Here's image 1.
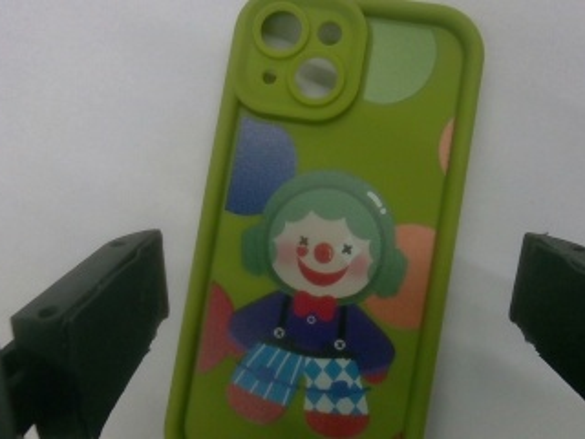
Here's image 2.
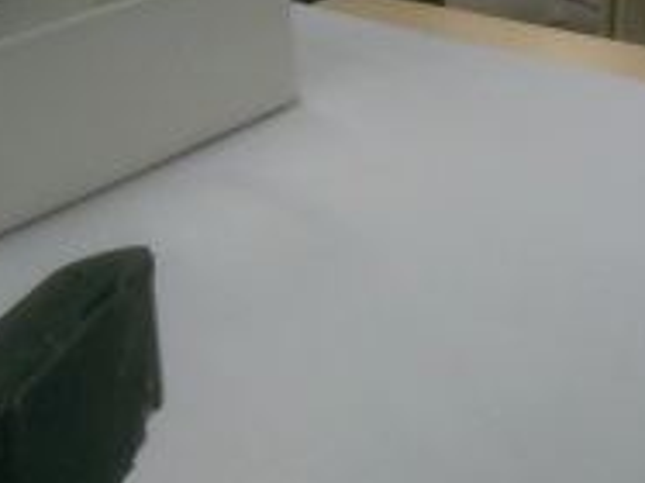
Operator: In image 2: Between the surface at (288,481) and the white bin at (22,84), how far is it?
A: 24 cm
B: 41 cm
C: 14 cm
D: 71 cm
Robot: A
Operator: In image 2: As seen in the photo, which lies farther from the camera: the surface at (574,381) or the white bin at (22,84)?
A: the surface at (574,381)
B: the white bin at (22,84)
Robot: B
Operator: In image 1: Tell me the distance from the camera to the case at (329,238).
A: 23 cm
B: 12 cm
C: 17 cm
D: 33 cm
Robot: B
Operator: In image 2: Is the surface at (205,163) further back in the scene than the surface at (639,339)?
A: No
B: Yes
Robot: B
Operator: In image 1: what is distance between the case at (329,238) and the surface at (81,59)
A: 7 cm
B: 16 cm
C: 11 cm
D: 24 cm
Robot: C
